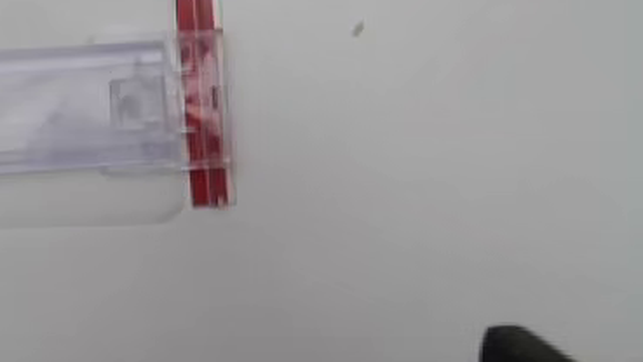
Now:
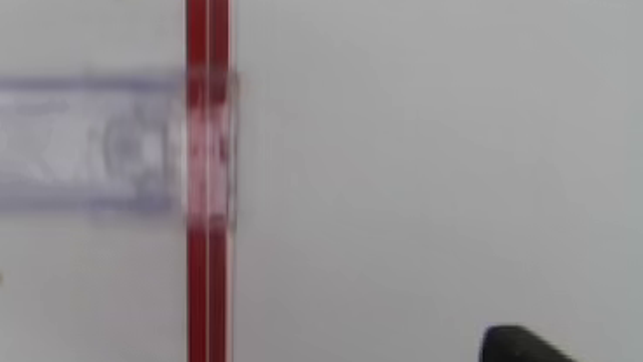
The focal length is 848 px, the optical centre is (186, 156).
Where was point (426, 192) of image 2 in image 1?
out of view
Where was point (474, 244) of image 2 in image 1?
out of view
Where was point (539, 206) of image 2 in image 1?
out of view
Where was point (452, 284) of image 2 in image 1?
out of view
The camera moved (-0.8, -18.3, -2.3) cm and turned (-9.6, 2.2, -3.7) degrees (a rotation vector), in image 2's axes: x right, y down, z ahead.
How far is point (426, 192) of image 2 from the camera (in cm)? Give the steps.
Same point in image 1: out of view, so can't triangulate
Depth: about 21.6 cm
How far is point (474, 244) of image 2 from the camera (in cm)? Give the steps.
Same point in image 1: out of view, so can't triangulate
Depth: about 22.0 cm
